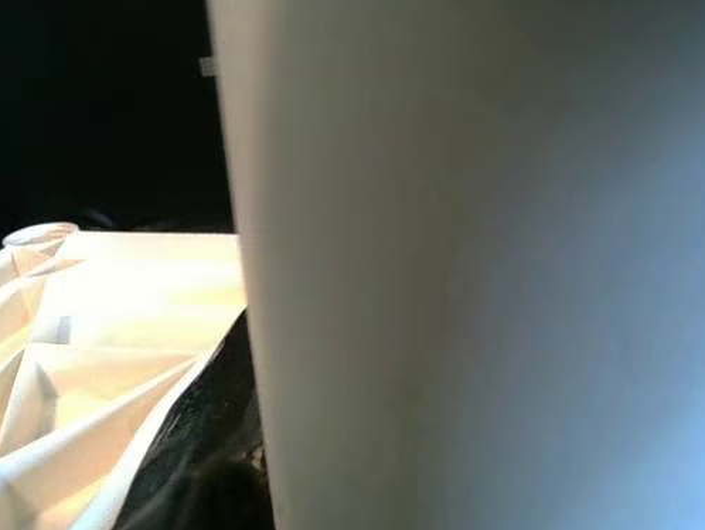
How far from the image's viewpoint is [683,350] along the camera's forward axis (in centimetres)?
5.2

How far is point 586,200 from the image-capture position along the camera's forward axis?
47 millimetres

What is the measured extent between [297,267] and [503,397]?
2.4cm

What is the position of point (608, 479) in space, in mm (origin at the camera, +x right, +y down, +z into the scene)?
(27, 23, 59)

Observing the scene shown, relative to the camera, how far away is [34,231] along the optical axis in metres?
0.413

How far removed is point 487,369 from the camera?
2.13 inches

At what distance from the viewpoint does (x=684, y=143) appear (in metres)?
0.044

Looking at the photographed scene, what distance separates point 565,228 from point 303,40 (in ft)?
0.091

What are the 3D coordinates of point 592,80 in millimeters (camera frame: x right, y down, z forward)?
(19, -15, 43)

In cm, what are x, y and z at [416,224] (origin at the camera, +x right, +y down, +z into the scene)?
(0.6, -0.4, 5.0)

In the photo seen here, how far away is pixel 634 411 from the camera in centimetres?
5.5

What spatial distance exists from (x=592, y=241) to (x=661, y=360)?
15 millimetres

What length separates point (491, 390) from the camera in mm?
55

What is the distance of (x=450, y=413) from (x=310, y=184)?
0.087ft

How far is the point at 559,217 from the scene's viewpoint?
0.156ft

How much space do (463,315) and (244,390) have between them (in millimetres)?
31

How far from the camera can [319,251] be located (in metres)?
0.054
